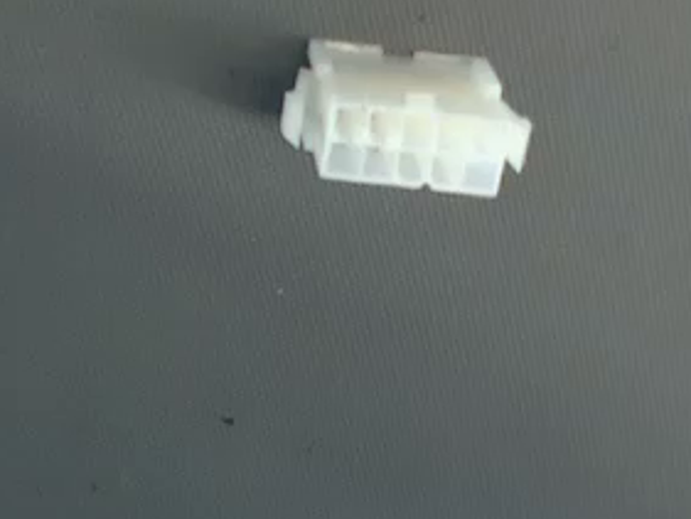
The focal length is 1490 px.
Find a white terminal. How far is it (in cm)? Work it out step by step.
Position in the image: (419, 119)
Endpoints: (285, 105), (529, 132)
Apparent size = √((529 − 285)² + (132 − 105)²) = 245 px
Actual size ≈ 3.1 cm
Depth = focal length × actual size / apparent size = 1490 × 3.1 / 245 = 18.9 cm
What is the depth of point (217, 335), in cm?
21.9
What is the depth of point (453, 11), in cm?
19.9
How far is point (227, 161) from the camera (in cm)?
20.7
